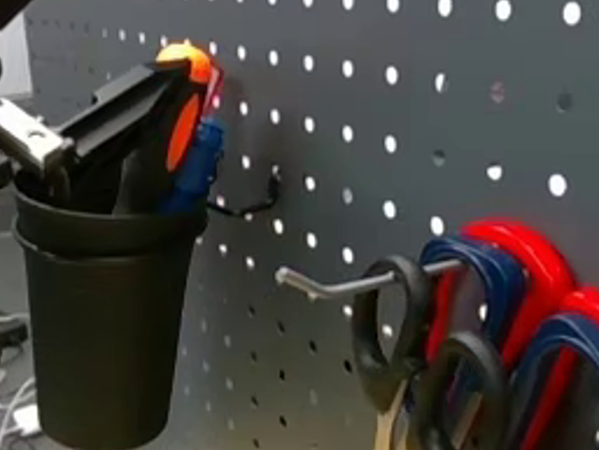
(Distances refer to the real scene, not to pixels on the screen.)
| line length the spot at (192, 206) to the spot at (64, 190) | 5.3 centimetres |
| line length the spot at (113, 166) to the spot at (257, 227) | 8.1 centimetres |
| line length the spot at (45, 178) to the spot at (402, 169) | 12.6 centimetres |
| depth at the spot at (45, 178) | 32.4 centimetres |
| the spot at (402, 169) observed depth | 31.9 centimetres |
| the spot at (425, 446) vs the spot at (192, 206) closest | the spot at (425, 446) |
